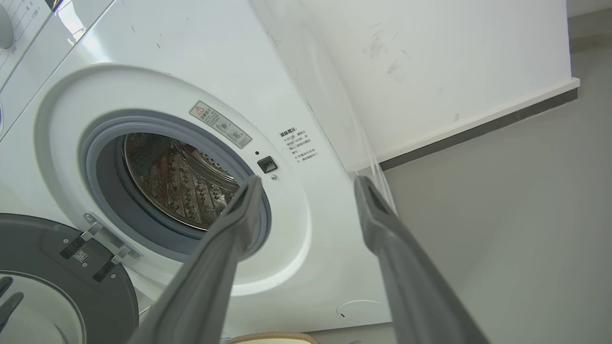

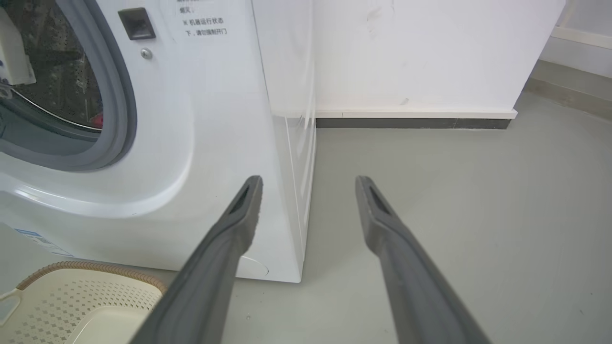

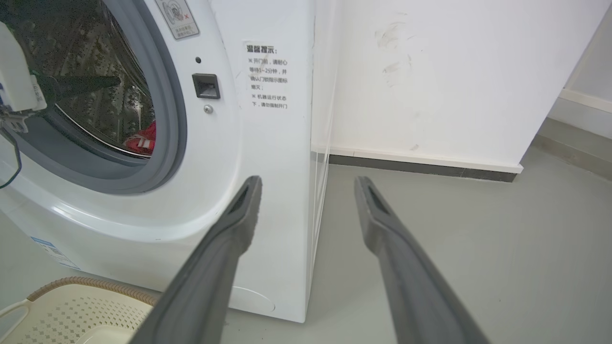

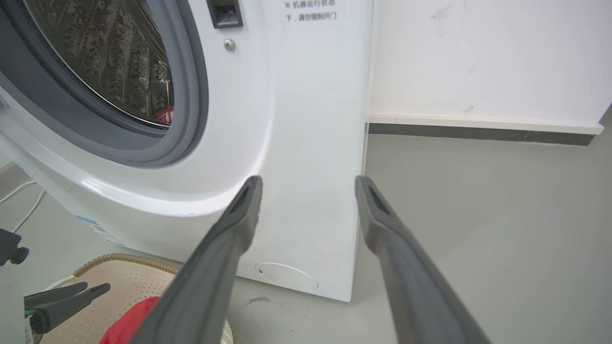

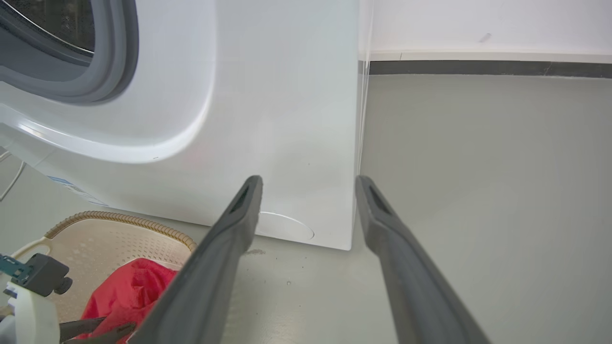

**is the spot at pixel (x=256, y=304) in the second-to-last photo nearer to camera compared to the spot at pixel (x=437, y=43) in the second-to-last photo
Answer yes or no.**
yes

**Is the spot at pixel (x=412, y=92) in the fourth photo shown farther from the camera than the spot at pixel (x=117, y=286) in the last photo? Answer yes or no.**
yes

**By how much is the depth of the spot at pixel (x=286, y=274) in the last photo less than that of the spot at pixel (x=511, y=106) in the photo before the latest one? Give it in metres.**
0.26 m

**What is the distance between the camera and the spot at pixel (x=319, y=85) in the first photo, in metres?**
0.37 m

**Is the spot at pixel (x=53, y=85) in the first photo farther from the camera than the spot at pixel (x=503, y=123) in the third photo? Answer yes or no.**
no

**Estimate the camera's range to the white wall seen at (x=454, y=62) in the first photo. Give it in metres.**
0.74 m

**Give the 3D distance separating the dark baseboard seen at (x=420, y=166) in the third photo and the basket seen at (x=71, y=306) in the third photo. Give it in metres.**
1.02 m

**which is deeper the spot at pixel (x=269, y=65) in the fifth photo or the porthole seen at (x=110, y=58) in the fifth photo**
the porthole seen at (x=110, y=58) in the fifth photo

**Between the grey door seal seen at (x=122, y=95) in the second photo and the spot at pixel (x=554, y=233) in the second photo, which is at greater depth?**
the spot at pixel (x=554, y=233) in the second photo

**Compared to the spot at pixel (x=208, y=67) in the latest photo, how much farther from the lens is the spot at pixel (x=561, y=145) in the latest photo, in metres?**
0.31 m

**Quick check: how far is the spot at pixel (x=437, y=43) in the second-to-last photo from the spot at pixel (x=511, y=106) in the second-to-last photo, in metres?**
0.30 m

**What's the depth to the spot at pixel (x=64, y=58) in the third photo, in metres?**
0.48 m

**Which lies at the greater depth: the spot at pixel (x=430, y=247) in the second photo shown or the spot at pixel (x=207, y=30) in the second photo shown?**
the spot at pixel (x=430, y=247) in the second photo shown

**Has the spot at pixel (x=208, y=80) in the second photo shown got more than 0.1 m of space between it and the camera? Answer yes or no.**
yes

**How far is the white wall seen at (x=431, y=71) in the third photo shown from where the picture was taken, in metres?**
0.69 m

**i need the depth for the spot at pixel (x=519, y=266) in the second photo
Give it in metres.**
0.47 m

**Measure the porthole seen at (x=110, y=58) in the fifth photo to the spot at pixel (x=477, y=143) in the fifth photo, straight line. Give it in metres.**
0.65 m

